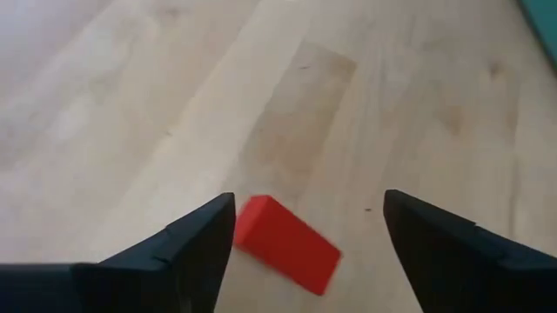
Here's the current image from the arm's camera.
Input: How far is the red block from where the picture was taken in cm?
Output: About 14.8 centimetres from the camera.
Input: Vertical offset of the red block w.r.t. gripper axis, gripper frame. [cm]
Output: 3.4 centimetres down relative to the gripper axis.
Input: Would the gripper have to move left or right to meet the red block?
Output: I'd say left.
